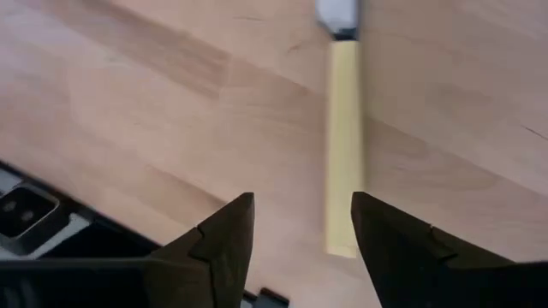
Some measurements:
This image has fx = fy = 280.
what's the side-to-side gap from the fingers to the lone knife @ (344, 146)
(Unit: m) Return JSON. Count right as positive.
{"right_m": 0.021}
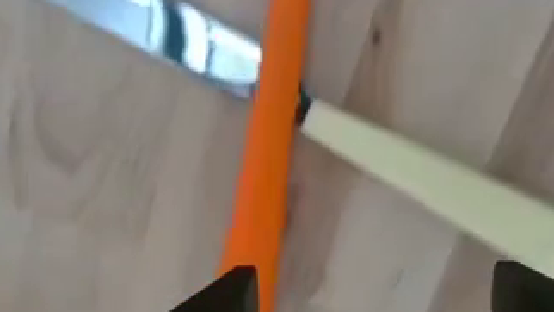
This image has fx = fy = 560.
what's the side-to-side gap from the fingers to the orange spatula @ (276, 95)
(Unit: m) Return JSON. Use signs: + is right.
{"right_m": -0.023}
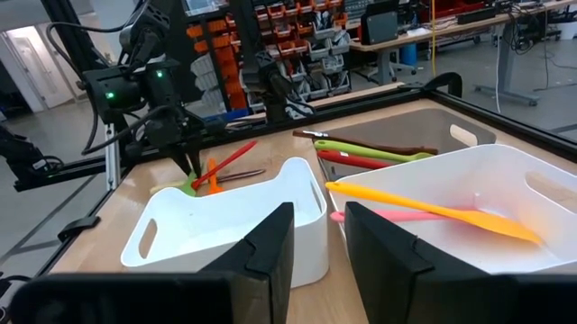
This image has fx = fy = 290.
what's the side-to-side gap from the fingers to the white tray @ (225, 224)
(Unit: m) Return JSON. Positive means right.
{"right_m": -0.097}
